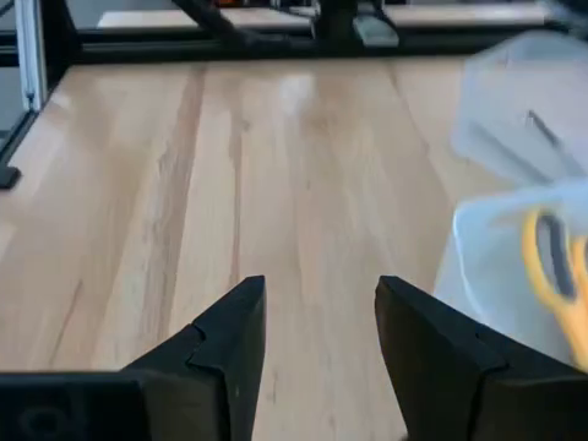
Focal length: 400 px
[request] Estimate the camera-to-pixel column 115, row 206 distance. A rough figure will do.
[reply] 34 centimetres.
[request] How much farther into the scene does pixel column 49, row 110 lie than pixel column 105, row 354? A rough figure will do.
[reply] 19 centimetres.
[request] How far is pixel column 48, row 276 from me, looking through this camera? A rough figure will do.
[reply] 29 centimetres.
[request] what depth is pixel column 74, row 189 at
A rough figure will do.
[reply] 36 centimetres.
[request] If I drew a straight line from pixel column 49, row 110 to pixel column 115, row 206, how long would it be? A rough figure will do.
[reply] 20 centimetres.
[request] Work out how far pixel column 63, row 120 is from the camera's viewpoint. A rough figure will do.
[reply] 43 centimetres.
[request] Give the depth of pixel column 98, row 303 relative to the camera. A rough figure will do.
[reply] 28 centimetres.
